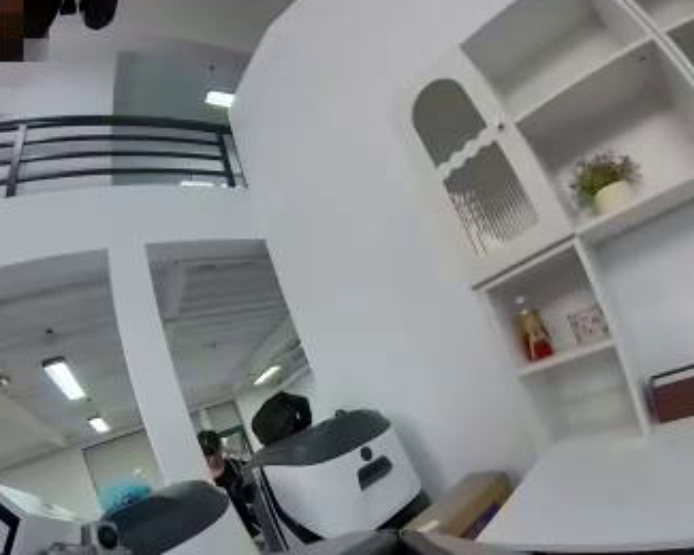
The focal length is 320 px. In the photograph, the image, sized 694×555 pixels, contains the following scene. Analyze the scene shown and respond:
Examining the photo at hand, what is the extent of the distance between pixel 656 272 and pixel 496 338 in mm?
489

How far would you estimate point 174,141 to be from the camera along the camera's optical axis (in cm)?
259.8

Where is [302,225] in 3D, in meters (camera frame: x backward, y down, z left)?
(-1.916, -0.299, 0.254)

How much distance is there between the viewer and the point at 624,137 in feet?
2.32

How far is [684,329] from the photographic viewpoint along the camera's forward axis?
0.57 metres

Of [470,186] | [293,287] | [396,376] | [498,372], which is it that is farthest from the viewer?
[293,287]

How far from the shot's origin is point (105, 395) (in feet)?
12.26

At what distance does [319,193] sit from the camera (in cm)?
177.9

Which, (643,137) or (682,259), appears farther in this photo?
(643,137)

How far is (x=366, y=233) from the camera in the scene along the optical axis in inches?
58.79

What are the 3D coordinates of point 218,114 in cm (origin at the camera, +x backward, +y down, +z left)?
(-306.6, -157.4, 121.3)

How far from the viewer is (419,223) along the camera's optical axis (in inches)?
49.53

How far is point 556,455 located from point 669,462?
1.053 feet

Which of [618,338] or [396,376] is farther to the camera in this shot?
[396,376]

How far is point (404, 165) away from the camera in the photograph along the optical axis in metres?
1.32

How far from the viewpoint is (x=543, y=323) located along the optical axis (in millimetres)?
850

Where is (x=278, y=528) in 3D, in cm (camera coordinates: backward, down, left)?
(-96.9, 90.7, 29.8)

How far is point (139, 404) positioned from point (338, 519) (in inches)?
46.40

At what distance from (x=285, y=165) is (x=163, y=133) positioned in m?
1.39

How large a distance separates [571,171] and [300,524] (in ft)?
4.69

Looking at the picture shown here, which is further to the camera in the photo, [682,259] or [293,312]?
[293,312]

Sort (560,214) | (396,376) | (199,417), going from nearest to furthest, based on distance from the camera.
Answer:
1. (560,214)
2. (396,376)
3. (199,417)

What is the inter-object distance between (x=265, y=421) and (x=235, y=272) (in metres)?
1.90
